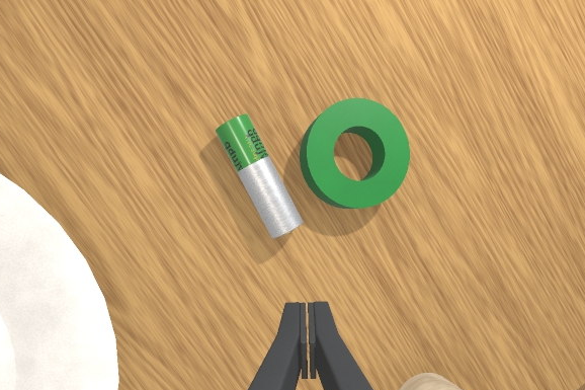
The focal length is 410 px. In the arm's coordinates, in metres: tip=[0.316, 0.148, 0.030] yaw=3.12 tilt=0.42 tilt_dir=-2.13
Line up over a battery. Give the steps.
Battery: at (259, 175)
Going straight down, the gripper lands at: (263, 274)
Offset right in the image ≈ -0.002 m
Offset up in the image ≈ 0.059 m
Image right, in the arm's axes = (cos(yaw), sin(yaw)) = (cos(3.12), sin(3.12)) = (-1.000, 0.022)
Image up, in the arm's axes = (-sin(yaw), cos(yaw)) = (-0.022, -1.000)
Move = offset right × image right + offset up × image up = -0.002 × (-1.000, 0.022) + 0.059 × (-0.022, -1.000) = (0.001, -0.059) m
New position = tip + move = (0.316, 0.148) + (0.001, -0.059) = (0.317, 0.089) m
Distance to move = √(0.001² + (-0.059)²) = 0.059 m
Lined up before the move (within 0.02 m)? 0.059 ≥ 0.02, so no
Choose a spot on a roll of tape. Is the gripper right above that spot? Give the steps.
Roll of tape: at (380, 142)
Going straight down, the gripper lands at: (263, 274)
Offset right in the image ≈ 0.071 m
Offset up in the image ≈ 0.079 m
Image right, in the arm's axes = (cos(yaw), sin(yaw)) = (cos(3.12), sin(3.12)) = (-1.000, 0.022)
Image up, in the arm's axes = (-sin(yaw), cos(yaw)) = (-0.022, -1.000)
Move = offset right × image right + offset up × image up = 0.071 × (-1.000, 0.022) + 0.079 × (-0.022, -1.000) = (-0.073, -0.077) m
New position = tip + move = (0.316, 0.148) + (-0.073, -0.077) = (0.243, 0.071) m
Distance to move = √((-0.073)² + (-0.077)²) = 0.106 m
Lined up (within 0.02 m)? 0.106 ≥ 0.02, so no
